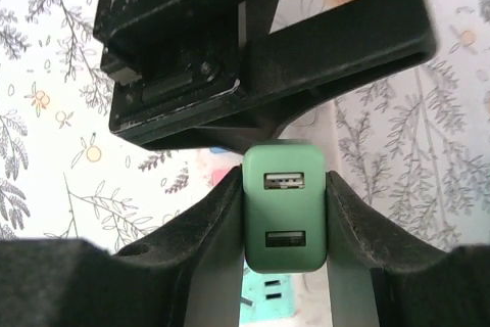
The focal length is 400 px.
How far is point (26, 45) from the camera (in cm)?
22.6
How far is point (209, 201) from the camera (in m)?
0.108
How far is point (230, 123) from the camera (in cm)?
14.8
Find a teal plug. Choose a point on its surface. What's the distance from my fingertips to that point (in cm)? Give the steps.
Where the fingertips would meet: at (286, 178), depth: about 14.9 cm
Teal plug: at (285, 240), depth: about 12.3 cm
Forward = object depth - fingertip depth = 12.3 - 14.9 = -2.6 cm
Right of the fingertips: about 0.0 cm
Down from the fingertips: about 1.5 cm
Distance = sqrt(forward^2 + right^2 + down^2) = sqrt((-2.6)^2 + 0.0^2 + 1.5^2) = 3.0 cm
